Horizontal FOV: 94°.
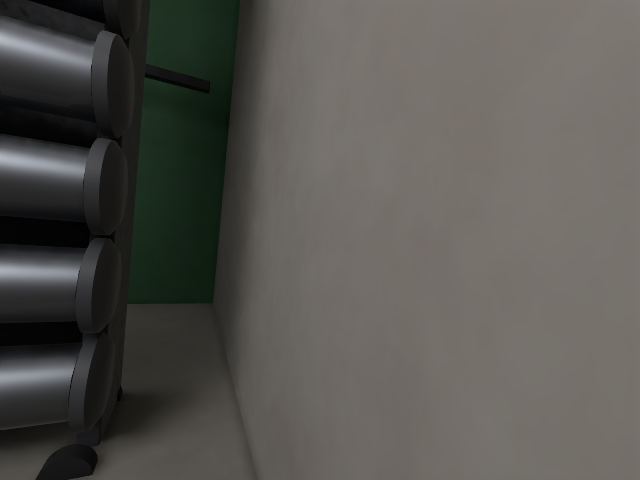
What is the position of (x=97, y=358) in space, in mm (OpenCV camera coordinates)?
(-586, 312, 785)

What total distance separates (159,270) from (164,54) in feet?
5.17

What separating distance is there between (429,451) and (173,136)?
2.47 metres

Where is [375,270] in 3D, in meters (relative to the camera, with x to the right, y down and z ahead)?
(0.073, 0.040, 0.393)

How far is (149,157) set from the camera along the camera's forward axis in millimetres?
2171

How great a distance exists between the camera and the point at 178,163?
7.378 ft

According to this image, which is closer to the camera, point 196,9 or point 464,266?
point 464,266

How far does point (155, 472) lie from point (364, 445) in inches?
30.01

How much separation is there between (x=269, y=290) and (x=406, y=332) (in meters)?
0.59

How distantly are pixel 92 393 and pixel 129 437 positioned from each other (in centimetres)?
28.7

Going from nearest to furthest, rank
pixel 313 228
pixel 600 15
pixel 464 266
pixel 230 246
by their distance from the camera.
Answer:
pixel 600 15
pixel 464 266
pixel 313 228
pixel 230 246

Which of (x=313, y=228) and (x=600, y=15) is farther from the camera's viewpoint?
(x=313, y=228)

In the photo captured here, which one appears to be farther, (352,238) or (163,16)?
(163,16)

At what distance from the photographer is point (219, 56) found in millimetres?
2299

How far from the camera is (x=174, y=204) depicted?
2.26 meters

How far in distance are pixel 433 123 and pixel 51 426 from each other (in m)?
1.35

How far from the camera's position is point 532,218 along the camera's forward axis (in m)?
0.22

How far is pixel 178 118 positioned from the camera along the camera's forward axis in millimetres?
2224

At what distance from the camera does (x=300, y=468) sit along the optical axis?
1.856 ft

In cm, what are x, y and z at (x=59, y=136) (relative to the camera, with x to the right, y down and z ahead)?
(-85.1, -33.8, 97.5)

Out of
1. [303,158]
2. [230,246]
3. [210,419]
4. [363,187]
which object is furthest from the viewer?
[230,246]

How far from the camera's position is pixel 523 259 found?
22.2 centimetres

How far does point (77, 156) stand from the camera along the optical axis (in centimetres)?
73.4
